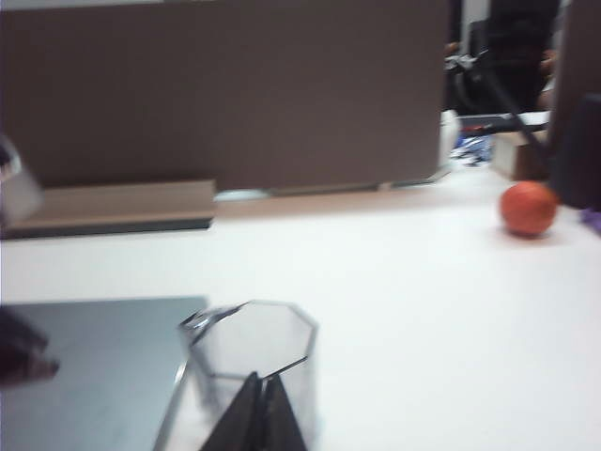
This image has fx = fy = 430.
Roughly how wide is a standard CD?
A standard CD is 12 cm across.
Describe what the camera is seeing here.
A blurry view of a white tabletop with a clear faceted cup near the gripper tip, a grey flat panel on the left, a round orange-red object on the right and a dark brown panel across the back.
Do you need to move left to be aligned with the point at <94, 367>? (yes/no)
Yes
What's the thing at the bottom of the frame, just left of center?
It's a clear, see-through cup with a faceted rim.
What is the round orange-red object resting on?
It's resting on the white tabletop.
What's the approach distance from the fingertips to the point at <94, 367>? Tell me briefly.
18.6cm forward.
